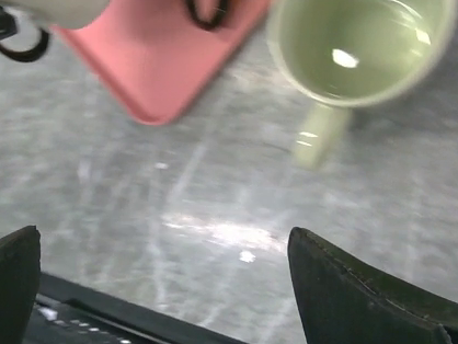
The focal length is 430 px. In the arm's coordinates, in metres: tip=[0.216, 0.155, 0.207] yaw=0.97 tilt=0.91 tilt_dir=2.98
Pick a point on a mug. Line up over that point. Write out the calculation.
Mug: pixel (364, 11)
Going straight down, the gripper lands at: (302, 189)
Error right in the image ≈ 0.040 m
Error up in the image ≈ 0.122 m
Image right, in the arm's axes = (cos(yaw), sin(yaw)) = (cos(0.97), sin(0.97)) = (0.565, 0.825)
Image up, in the arm's axes = (-sin(yaw), cos(yaw)) = (-0.825, 0.565)
Move = error right * image right + error up * image up = 0.040 * (0.565, 0.825) + 0.122 * (-0.825, 0.565) = (-0.078, 0.102) m
Goal = tip + move = (0.216, 0.155) + (-0.078, 0.102) = (0.138, 0.257) m
Distance to move = sqrt((-0.078)^2 + 0.102^2) = 0.128 m
Lined up before the move (within 0.02 m)? 0.128 >= 0.02, so no
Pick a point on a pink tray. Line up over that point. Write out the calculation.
Pink tray: pixel (152, 57)
Going straight down, the gripper lands at: (302, 189)
Error right in the image ≈ -0.129 m
Error up in the image ≈ 0.108 m
Image right, in the arm's axes = (cos(yaw), sin(yaw)) = (cos(0.97), sin(0.97)) = (0.565, 0.825)
Image up, in the arm's axes = (-sin(yaw), cos(yaw)) = (-0.825, 0.565)
Move = error right * image right + error up * image up = -0.129 * (0.565, 0.825) + 0.108 * (-0.825, 0.565) = (-0.162, -0.045) m
Goal = tip + move = (0.216, 0.155) + (-0.162, -0.045) = (0.054, 0.110) m
Distance to move = sqrt((-0.162)^2 + (-0.045)^2) = 0.168 m
Lined up before the move (within 0.02 m)? 0.168 >= 0.02, so no
